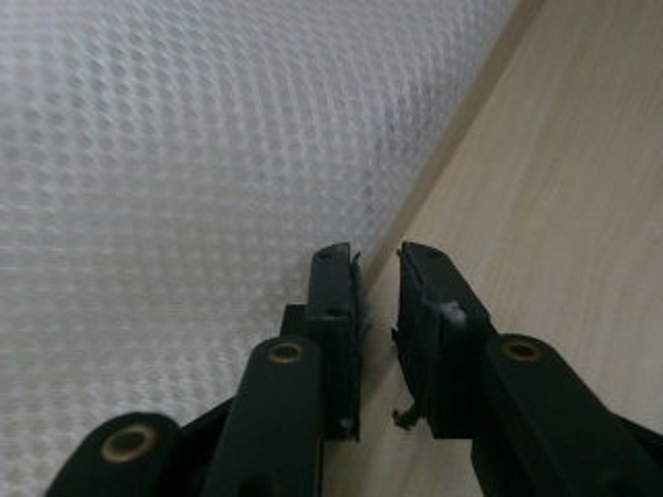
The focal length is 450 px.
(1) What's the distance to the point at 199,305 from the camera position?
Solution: Around 13.4 centimetres.
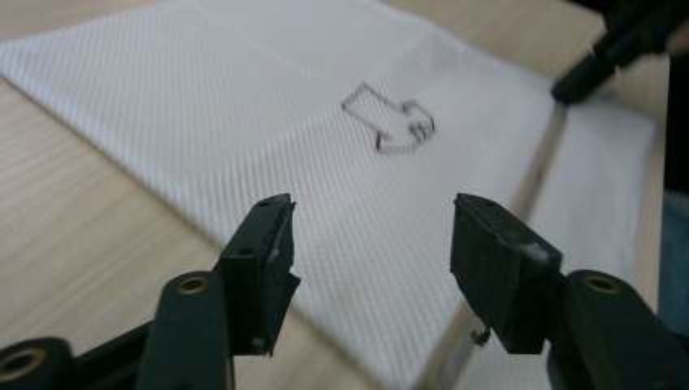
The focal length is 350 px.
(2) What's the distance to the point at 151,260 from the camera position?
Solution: Around 15.8 centimetres.
